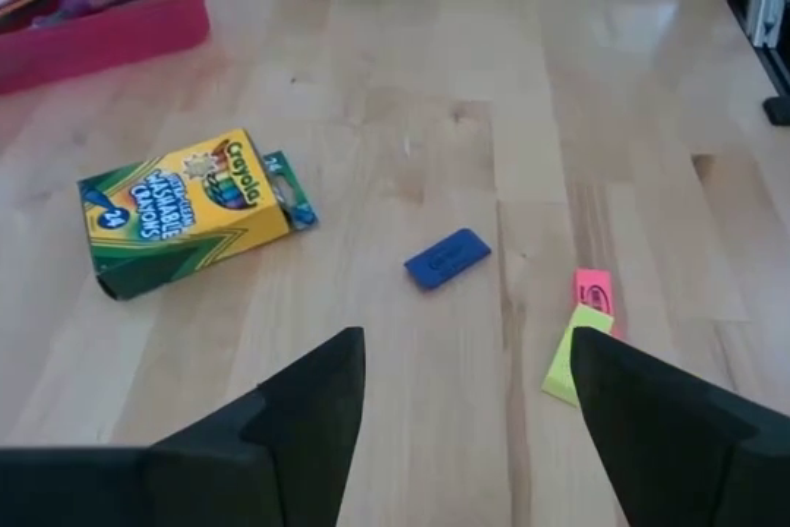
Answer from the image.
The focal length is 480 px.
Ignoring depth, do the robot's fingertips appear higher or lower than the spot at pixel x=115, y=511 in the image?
higher
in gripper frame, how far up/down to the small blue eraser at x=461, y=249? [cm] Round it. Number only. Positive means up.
-3
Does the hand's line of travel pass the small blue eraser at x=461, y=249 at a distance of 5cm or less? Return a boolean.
true
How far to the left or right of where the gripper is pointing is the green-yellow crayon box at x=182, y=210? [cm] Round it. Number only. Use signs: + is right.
-15
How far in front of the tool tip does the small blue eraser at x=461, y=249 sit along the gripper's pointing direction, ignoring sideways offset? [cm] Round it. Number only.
17
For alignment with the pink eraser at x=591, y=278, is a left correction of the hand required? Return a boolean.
false
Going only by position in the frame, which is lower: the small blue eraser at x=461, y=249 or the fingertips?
the fingertips
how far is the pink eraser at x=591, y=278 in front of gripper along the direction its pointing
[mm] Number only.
154
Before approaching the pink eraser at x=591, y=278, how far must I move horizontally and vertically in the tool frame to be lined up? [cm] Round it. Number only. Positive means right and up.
(8, -4)
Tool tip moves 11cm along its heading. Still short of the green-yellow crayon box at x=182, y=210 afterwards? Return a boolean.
true
